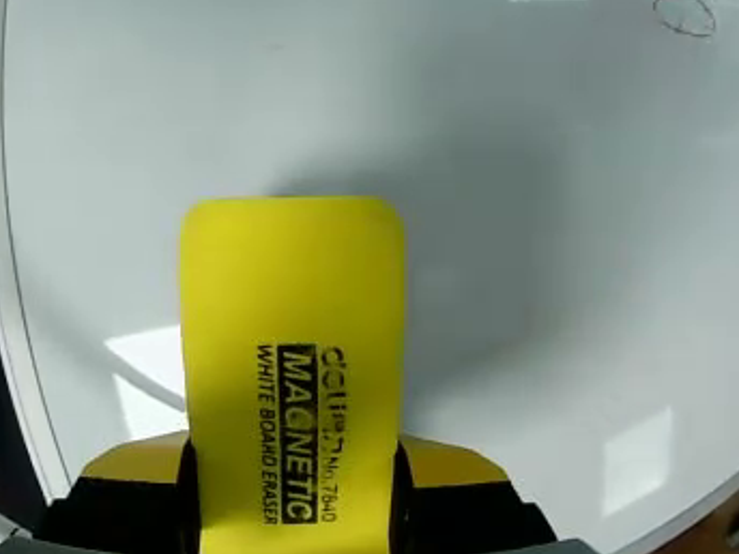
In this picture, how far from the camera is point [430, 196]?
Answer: Roughly 0.158 m
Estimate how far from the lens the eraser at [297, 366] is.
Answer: Roughly 0.087 m
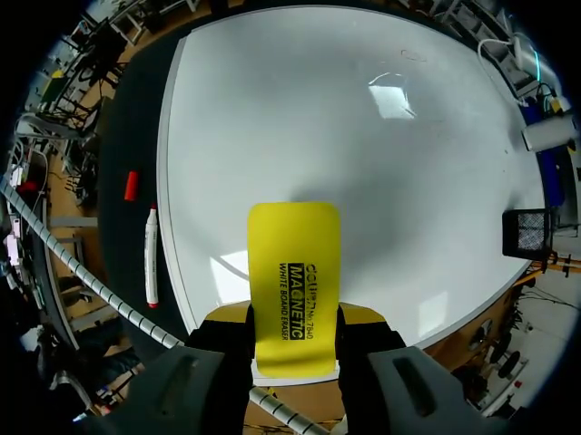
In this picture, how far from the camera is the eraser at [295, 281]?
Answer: Roughly 0.088 m
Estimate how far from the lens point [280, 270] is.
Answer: Roughly 0.090 m
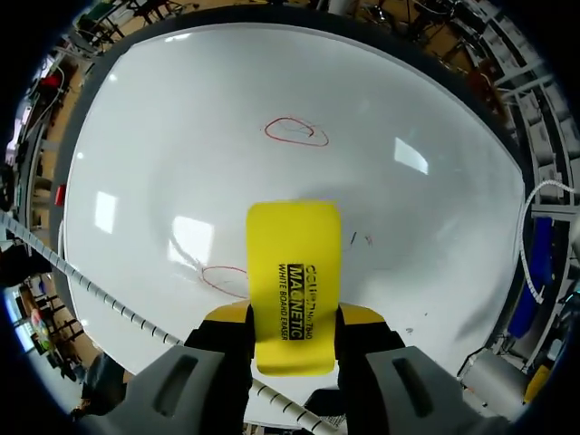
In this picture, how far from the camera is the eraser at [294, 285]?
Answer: Roughly 0.086 m
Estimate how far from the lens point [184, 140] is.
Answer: Roughly 0.150 m
